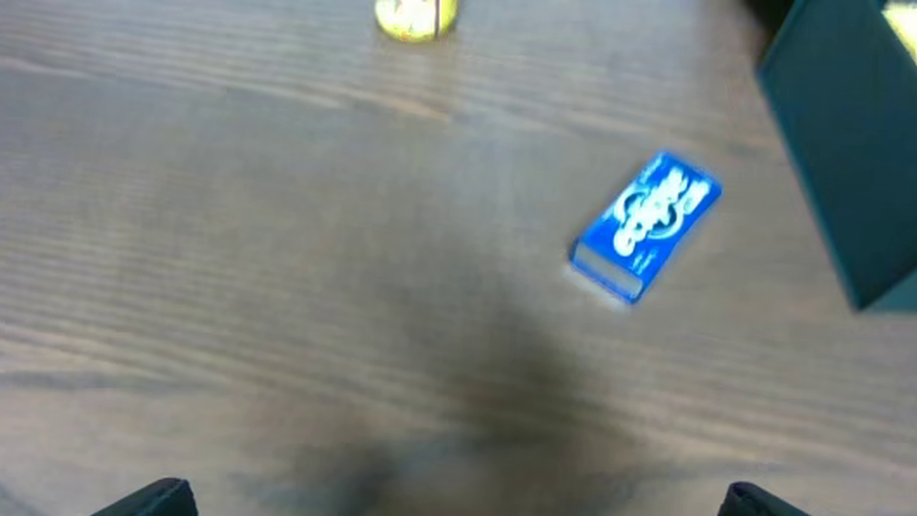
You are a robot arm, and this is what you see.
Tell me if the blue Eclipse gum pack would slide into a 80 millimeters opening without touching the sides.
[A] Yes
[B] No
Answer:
A
